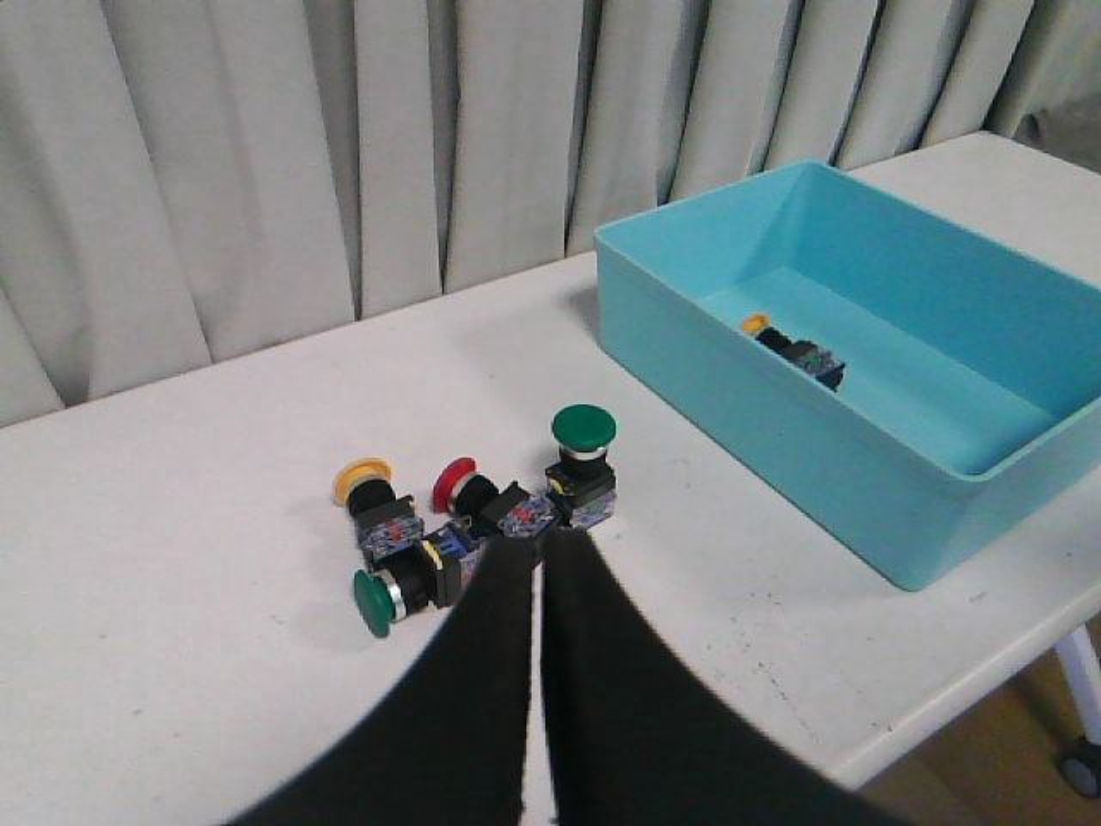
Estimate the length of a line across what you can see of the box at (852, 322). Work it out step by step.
True size ≈ 31.2 cm
Endpoints: (696, 198), (1061, 488)
Apparent size = √((1061 - 696)² + (488 - 198)²) = 466 px
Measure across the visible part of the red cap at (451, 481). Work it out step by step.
True size ≈ 3.5 cm
Endpoints: (434, 506), (467, 458)
Apparent size = √((467 - 434)² + (506 - 458)²) = 58 px
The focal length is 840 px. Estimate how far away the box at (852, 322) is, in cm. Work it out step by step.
Depth = focal length · true size / apparent size = 840 · 31.2 / 466 = 56.2 cm
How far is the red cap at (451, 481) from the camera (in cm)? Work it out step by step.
Depth = focal length · true size / apparent size = 840 · 3.5 / 58 = 50.7 cm
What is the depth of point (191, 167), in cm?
53.6
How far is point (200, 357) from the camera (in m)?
0.63
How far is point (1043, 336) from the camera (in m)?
0.58
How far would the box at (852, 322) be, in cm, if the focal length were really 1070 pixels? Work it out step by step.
Depth = focal length · true size / apparent size = 1070 · 31.2 / 466 = 71.6 cm
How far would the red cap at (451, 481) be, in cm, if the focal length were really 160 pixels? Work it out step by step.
Depth = focal length · true size / apparent size = 160 · 3.5 / 58 = 9.7 cm
